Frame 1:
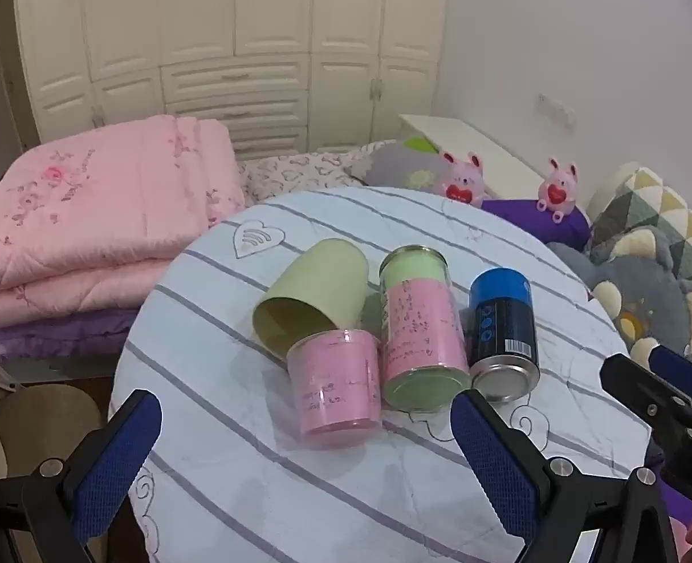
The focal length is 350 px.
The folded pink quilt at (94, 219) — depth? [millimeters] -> 668 mm
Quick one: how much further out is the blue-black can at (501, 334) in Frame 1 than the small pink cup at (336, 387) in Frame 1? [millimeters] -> 44 mm
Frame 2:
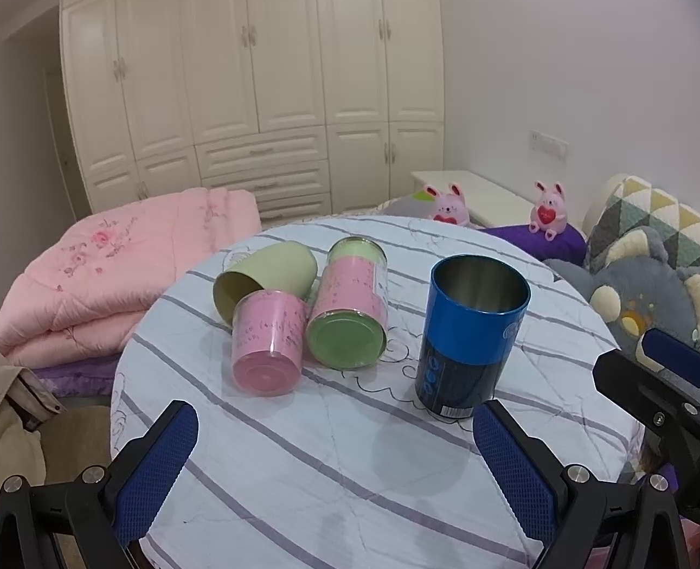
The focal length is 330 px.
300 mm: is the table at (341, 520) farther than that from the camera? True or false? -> False
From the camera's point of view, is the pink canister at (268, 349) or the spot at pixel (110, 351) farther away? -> The spot at pixel (110, 351)
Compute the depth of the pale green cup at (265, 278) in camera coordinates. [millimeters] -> 294 mm
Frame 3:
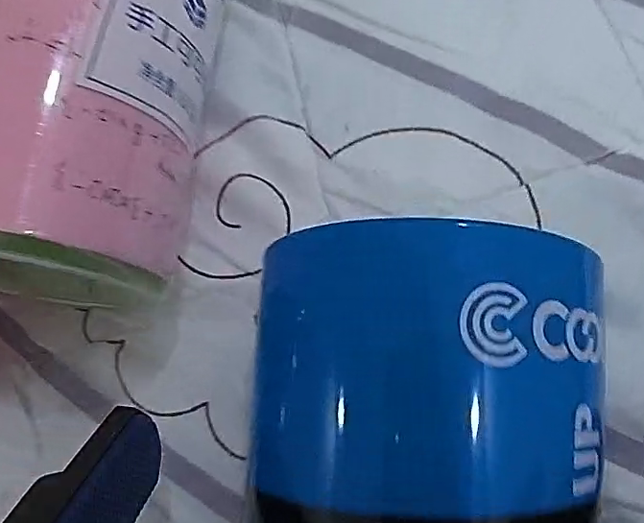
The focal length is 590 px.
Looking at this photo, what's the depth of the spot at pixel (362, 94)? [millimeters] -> 161 mm
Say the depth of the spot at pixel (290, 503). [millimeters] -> 82 mm
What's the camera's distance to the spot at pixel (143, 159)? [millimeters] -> 119 mm
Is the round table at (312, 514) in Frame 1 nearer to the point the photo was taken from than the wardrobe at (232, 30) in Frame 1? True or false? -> True
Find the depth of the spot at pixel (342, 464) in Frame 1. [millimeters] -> 229 mm
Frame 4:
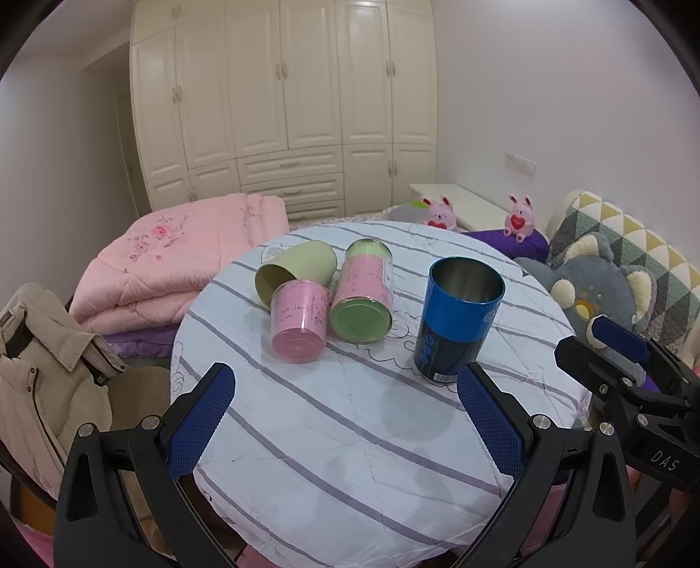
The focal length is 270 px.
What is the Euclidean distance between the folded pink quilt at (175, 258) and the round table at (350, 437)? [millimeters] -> 892 mm
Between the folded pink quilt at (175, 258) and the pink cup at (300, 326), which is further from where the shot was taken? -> The folded pink quilt
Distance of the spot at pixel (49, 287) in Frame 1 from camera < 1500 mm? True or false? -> True
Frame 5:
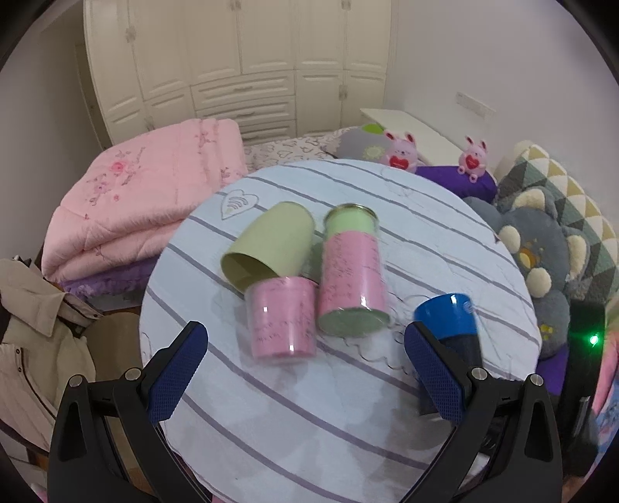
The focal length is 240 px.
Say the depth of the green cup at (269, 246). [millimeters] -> 220 mm
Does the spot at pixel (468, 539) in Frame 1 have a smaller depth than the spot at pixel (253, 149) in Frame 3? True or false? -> False
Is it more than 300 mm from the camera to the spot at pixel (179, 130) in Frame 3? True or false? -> False
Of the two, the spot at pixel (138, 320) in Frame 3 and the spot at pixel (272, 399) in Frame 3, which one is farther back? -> The spot at pixel (138, 320) in Frame 3
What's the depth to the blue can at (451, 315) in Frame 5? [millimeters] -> 178 mm
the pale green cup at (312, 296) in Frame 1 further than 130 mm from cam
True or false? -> True
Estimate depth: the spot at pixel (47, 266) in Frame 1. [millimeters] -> 580 mm
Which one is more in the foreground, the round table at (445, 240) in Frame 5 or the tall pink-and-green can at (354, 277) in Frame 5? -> The tall pink-and-green can
